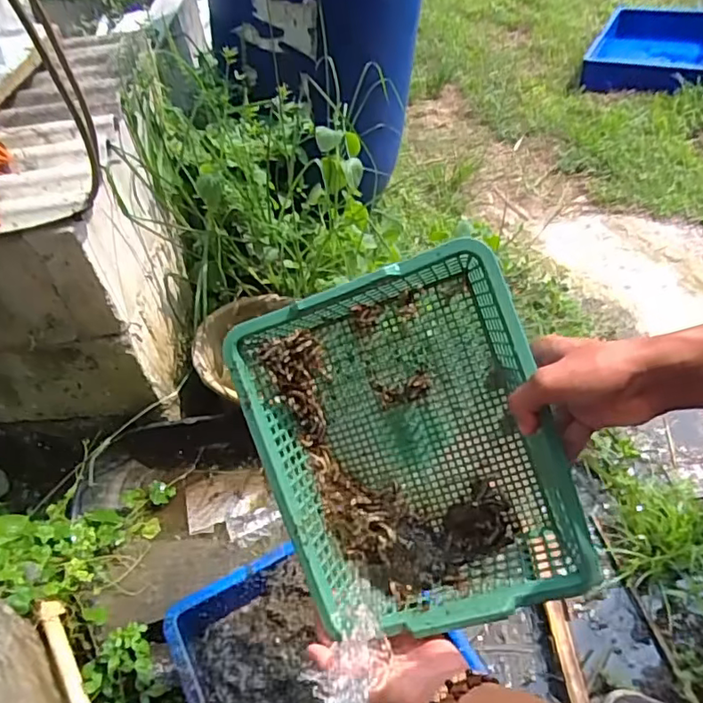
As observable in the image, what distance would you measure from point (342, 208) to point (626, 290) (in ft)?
2.631

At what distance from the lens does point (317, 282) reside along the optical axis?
46.93 inches

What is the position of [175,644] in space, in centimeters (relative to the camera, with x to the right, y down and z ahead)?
(-21.9, 36.6, 71.4)

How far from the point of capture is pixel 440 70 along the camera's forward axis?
240.2 centimetres

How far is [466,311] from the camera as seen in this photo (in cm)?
50.4

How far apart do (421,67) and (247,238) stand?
175.4 centimetres

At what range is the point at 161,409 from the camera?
108.5cm

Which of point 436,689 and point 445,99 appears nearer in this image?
point 436,689

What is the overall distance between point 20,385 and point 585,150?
72.35 inches

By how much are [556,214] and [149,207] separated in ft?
4.074

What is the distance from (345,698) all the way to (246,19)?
1229 millimetres

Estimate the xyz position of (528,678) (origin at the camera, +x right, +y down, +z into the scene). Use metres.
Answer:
(0.280, 0.518, 0.907)

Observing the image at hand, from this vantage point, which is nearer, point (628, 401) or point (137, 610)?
point (628, 401)

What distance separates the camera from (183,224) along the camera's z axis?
1.124 metres

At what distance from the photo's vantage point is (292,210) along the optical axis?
1.395 metres

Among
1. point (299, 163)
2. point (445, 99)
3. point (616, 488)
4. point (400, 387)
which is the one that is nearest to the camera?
point (400, 387)

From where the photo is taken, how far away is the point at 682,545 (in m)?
0.983

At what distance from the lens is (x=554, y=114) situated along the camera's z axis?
214.3cm

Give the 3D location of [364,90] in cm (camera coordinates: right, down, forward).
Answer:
(2.8, -56.8, 124.4)

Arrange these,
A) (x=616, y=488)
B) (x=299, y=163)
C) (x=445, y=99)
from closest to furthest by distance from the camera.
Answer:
1. (x=616, y=488)
2. (x=299, y=163)
3. (x=445, y=99)

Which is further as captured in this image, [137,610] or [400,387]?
[137,610]

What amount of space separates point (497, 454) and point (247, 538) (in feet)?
2.087

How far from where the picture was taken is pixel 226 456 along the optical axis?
1176mm
